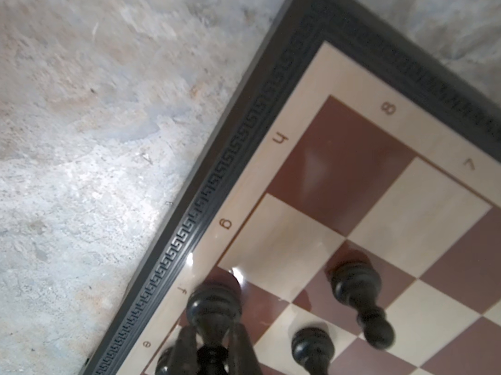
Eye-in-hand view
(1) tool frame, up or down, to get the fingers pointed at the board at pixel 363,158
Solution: up
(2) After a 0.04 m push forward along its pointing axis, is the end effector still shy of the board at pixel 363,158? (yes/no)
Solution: no
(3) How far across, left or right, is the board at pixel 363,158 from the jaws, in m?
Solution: 0.045 to the right
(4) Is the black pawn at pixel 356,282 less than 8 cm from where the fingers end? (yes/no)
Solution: yes
